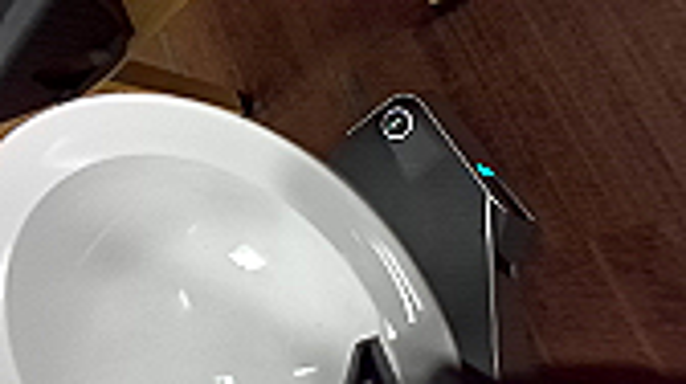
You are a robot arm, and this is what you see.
The camera is separated from the dark wood floor @ <573, 124> by 76.6 cm.
Depth-wise, of the point at <361, 75> and the white bowl @ <185, 267>, the nearer is the white bowl @ <185, 267>.
Of the point at <328, 71> and the point at <651, 263>, the lower depth value goes to the point at <651, 263>.
